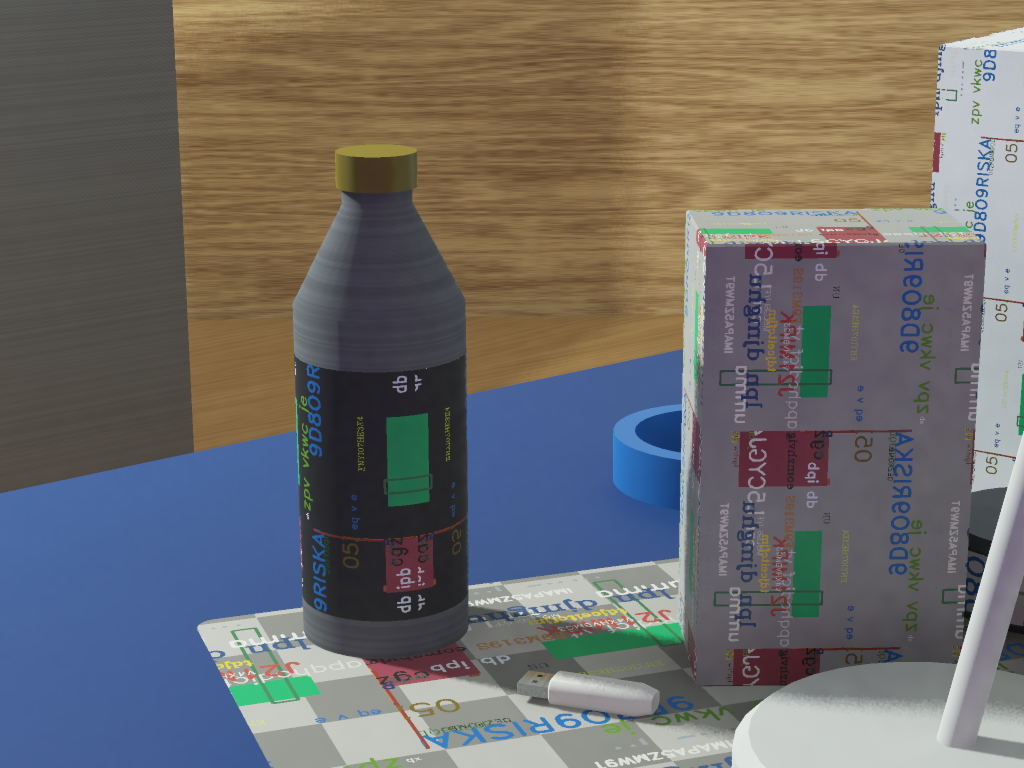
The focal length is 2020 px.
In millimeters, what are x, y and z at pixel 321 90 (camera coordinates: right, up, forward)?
(-386, 594, 4094)

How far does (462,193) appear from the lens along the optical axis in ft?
13.651

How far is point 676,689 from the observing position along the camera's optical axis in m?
0.729

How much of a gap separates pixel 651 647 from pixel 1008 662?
13.3cm

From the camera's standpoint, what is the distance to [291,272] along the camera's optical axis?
4193mm

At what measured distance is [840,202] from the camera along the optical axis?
13.754ft

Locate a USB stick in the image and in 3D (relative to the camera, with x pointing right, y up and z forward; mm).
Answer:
[591, 692], at (28, -108, 708)

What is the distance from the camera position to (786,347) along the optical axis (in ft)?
2.288

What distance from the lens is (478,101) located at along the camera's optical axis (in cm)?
411.1

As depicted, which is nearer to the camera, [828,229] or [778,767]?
[778,767]

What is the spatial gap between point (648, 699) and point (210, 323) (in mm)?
3549

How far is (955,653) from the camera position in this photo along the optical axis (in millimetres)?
730

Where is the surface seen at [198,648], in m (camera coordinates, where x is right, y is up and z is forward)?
(-0.119, -0.100, 0.767)

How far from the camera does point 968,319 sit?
2.285 feet

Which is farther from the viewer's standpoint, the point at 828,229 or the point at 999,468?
the point at 999,468

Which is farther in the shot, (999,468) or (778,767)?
(999,468)

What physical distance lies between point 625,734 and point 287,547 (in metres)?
0.231

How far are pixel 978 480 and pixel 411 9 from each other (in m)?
3.300
